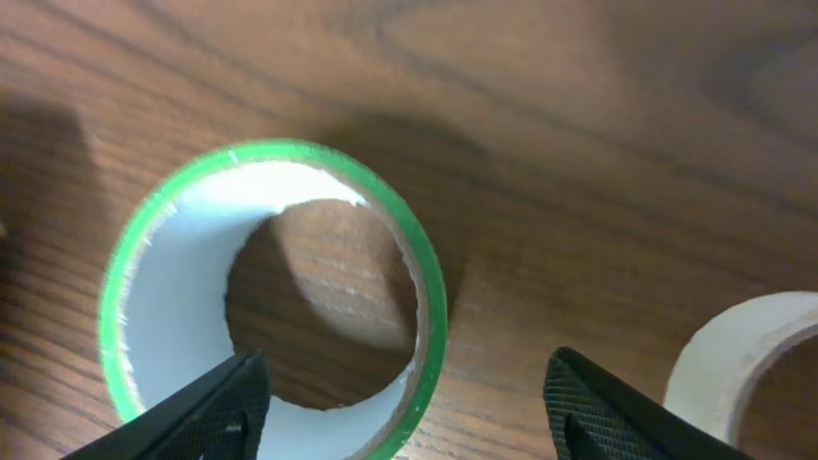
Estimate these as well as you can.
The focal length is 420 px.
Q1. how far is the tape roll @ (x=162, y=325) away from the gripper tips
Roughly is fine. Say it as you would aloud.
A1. seven centimetres

